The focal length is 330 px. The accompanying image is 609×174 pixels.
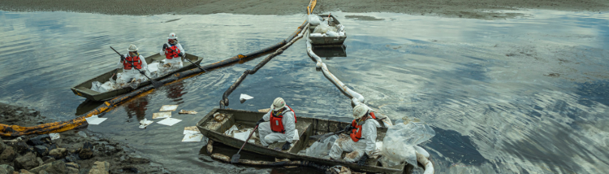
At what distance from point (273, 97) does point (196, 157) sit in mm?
4846

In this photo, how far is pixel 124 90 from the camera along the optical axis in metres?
13.1

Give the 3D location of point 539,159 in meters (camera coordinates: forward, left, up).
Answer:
(8.50, -6.10, -1.88)

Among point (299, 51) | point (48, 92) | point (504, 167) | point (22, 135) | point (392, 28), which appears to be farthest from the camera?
point (392, 28)

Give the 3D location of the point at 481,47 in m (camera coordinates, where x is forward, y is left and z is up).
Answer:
(19.45, -10.48, 2.34)

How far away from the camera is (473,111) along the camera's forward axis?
11.1 meters

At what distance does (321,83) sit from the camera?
14.6m

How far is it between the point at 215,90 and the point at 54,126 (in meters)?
5.65

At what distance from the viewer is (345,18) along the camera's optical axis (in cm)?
3194

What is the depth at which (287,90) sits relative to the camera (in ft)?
45.4

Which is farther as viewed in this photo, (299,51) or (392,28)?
(392,28)

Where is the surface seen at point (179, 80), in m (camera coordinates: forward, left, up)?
(15.18, 5.77, 0.32)

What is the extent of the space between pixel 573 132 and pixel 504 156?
2.87 m

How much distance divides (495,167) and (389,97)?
4.85m

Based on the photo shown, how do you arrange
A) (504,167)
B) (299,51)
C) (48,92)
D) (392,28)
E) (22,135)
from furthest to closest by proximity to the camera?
(392,28), (299,51), (48,92), (22,135), (504,167)

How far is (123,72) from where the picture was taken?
13.8 metres

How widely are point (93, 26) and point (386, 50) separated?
2646 centimetres

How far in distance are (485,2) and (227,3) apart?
103ft

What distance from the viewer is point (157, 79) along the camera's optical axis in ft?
46.9

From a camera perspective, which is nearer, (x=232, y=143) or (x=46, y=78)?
(x=232, y=143)

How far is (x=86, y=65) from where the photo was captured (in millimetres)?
18031

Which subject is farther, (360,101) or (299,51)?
(299,51)

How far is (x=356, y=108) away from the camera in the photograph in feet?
24.3
